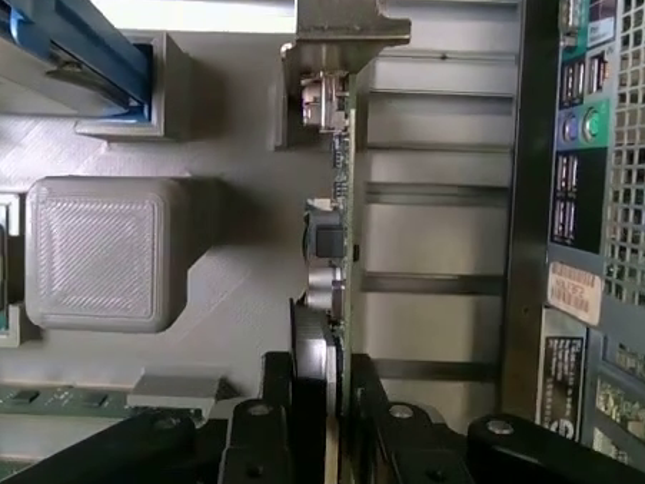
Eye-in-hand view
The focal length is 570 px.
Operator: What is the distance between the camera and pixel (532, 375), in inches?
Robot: 9.6 in
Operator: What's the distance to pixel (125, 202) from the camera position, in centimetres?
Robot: 9.8 cm
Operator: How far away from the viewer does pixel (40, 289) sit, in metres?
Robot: 0.098 m
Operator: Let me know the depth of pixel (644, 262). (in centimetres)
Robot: 17.6 cm
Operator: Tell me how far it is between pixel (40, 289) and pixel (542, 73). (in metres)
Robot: 0.205 m
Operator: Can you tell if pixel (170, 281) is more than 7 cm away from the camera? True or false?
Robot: True
